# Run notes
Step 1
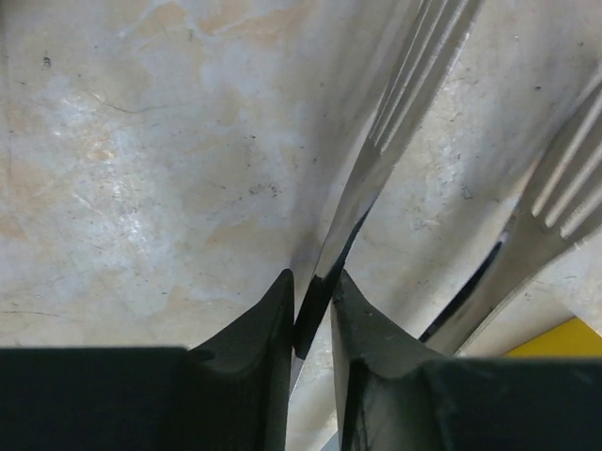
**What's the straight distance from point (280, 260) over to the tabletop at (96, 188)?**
7 cm or so.

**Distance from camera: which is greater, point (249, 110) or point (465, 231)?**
Point (465, 231).

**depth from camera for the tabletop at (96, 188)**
About 14 cm from the camera.

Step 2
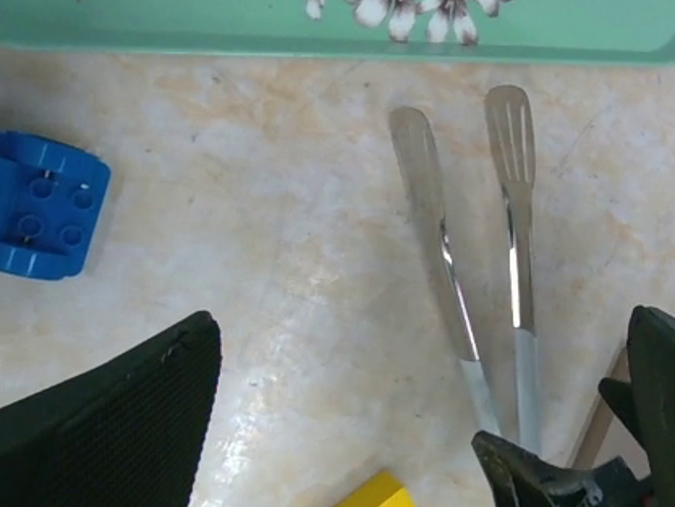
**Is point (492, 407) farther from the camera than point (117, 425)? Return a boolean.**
True

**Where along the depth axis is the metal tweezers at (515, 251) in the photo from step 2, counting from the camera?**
It's about 42 cm away.

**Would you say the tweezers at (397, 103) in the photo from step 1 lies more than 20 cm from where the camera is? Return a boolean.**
False

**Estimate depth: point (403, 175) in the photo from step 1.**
Somewhere near 14 cm.

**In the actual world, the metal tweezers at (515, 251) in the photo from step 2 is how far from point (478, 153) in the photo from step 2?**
Estimated: 7 cm.

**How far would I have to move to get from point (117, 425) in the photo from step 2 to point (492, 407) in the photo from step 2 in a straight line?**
36 cm or so.

